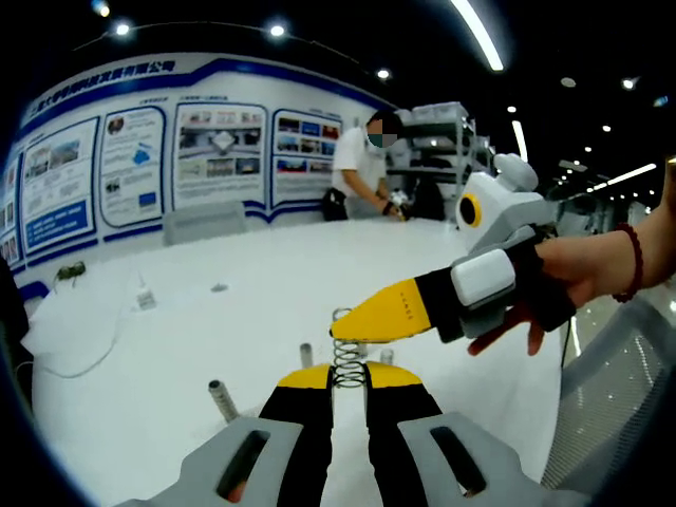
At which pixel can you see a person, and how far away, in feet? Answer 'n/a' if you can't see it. (359, 170), 4.7 feet
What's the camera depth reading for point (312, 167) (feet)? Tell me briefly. Close to 8.0 feet.
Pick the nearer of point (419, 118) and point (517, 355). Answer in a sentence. That would be point (517, 355).
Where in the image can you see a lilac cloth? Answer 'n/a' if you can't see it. n/a
